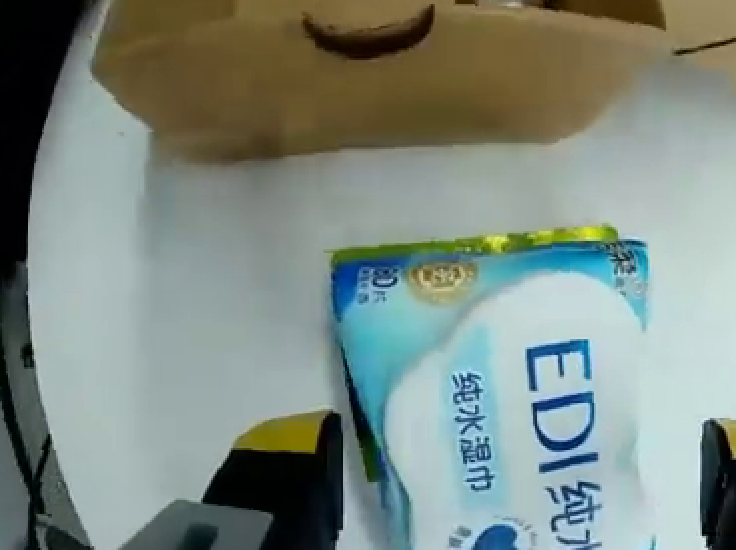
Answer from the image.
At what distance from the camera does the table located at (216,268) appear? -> 17.1 cm
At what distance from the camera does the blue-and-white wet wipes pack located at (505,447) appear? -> 9.6 cm
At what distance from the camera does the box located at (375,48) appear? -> 8.9 cm
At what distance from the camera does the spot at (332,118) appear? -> 12.9 cm
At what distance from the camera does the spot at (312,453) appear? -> 9.3 cm
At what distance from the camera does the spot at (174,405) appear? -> 17.2 cm
